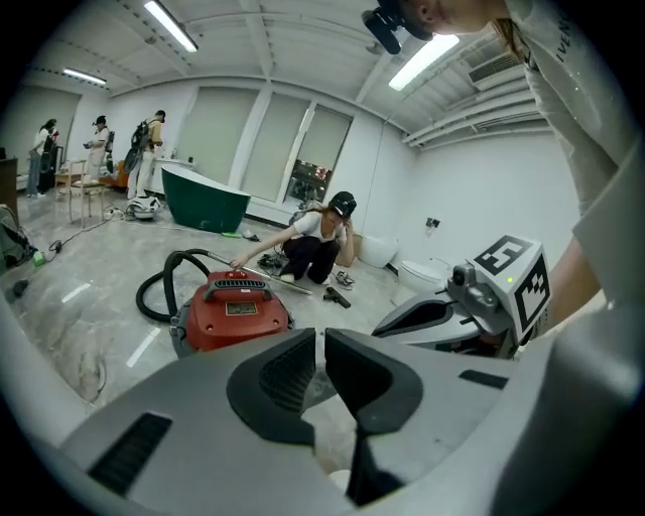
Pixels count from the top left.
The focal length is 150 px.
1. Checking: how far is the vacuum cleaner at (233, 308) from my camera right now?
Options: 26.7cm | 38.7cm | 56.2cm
26.7cm
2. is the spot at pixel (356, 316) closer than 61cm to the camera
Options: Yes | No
No
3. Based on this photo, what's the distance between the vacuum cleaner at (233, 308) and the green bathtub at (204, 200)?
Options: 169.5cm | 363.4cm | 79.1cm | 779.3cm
169.5cm
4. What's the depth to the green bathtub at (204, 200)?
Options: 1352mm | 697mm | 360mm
1352mm
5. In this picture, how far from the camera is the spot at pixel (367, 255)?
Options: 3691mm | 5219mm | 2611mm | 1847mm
2611mm
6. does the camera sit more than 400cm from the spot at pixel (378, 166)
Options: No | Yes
No
